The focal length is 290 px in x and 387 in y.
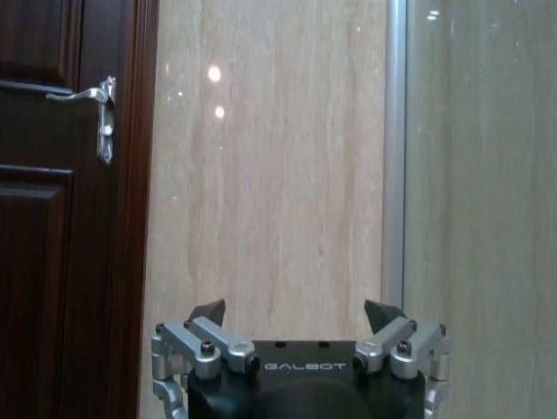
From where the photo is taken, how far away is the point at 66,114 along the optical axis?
25.27 inches

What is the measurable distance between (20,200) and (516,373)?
1.17m

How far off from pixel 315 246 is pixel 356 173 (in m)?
0.15

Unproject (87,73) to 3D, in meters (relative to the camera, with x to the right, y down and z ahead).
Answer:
(-0.425, -0.227, 0.652)

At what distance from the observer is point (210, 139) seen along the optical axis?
1.961 ft

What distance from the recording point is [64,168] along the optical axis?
2.090 ft

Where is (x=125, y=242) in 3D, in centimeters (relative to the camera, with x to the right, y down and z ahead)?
(-28.5, 4.6, 54.6)

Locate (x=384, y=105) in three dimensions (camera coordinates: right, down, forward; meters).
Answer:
(0.243, -0.180, 0.669)

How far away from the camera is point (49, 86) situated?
0.64m

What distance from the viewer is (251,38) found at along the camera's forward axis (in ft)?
2.04

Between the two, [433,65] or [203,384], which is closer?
[203,384]

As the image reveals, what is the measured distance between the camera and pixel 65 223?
633mm

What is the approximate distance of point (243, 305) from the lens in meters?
0.59

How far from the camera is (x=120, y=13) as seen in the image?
668 mm

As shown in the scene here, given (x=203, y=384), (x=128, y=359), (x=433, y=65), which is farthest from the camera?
(x=433, y=65)

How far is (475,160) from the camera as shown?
70.1 centimetres

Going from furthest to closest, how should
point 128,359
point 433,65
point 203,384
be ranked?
1. point 433,65
2. point 128,359
3. point 203,384

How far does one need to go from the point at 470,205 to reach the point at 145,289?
73.6cm

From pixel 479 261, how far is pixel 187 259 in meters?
0.67

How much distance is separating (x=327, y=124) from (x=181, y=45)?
328 mm

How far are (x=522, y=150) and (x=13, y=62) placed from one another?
1206mm

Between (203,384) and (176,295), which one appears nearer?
(203,384)
